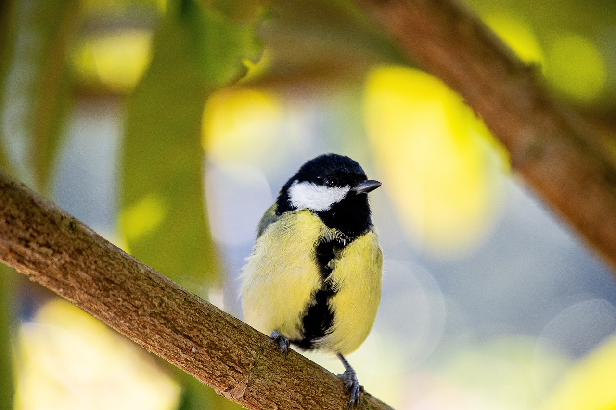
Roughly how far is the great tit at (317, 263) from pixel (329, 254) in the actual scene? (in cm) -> 0.5
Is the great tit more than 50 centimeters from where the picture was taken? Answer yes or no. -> No.
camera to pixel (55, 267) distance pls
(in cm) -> 19.3
